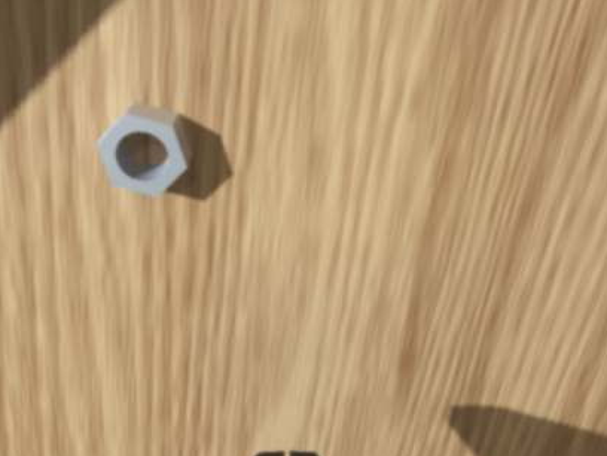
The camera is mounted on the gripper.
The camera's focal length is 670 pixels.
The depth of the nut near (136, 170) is 11.3 centimeters.
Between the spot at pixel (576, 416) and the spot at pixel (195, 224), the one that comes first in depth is the spot at pixel (195, 224).
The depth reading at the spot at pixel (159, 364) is 13.7 centimeters.
